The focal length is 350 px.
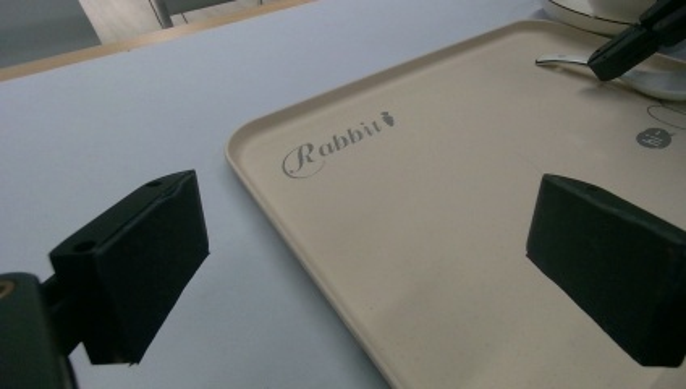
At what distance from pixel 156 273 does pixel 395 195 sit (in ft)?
0.537

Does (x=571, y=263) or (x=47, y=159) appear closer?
(x=571, y=263)

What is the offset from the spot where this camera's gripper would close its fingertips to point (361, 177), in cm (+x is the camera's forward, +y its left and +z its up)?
(12.1, -0.2, 1.3)

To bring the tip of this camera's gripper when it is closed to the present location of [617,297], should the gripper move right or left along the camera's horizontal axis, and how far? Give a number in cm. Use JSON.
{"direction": "right", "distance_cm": 4.7}

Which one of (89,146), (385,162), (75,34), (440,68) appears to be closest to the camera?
(385,162)

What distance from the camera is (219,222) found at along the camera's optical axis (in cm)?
21.0

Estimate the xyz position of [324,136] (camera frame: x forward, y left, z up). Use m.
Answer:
(0.262, 0.014, 0.043)

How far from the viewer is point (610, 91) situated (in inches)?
11.70

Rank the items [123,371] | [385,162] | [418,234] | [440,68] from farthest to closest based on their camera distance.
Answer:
[440,68] > [385,162] > [418,234] > [123,371]

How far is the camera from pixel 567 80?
31.2 centimetres

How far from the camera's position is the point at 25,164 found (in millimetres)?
250

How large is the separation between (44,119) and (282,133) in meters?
0.206

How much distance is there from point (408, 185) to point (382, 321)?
0.093 m

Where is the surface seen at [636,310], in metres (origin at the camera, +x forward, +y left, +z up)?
(0.068, -0.057, -0.023)

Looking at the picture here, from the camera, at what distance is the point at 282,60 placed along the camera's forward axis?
0.358 metres

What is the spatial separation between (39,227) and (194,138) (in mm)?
111

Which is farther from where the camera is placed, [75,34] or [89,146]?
[75,34]

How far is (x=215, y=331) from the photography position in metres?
0.163

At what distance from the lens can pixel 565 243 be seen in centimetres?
8.6

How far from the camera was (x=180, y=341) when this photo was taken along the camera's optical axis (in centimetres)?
16.0

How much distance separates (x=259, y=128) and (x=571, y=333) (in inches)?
8.96

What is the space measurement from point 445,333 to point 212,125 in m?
0.228

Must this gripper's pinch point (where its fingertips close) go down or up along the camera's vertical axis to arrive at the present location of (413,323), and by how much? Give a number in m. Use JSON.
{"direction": "down", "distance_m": 0.058}

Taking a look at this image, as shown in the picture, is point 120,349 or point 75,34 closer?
point 120,349

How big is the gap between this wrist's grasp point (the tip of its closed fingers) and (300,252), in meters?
0.084

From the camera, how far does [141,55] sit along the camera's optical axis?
37.6cm

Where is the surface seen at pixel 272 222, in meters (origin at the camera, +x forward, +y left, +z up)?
(0.199, 0.040, -0.016)
